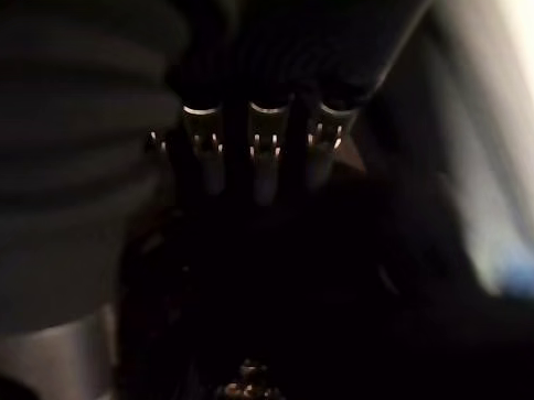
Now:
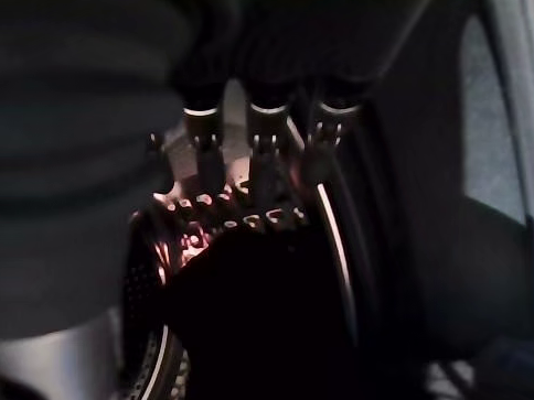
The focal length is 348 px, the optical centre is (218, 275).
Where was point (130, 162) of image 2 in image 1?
on the gripper
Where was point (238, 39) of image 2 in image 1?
on the gripper
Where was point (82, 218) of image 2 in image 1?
on the gripper
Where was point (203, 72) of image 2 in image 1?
on the gripper
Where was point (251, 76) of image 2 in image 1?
on the gripper
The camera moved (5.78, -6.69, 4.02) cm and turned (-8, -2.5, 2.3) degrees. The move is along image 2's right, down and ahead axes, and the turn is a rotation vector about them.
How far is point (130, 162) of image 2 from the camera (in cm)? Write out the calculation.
Match in image 1: it moves with the camera, so can't triangulate
Depth by eye ≈ 6.4 cm
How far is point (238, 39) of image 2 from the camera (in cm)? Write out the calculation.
Match in image 1: it moves with the camera, so can't triangulate
Depth by eye ≈ 6.5 cm
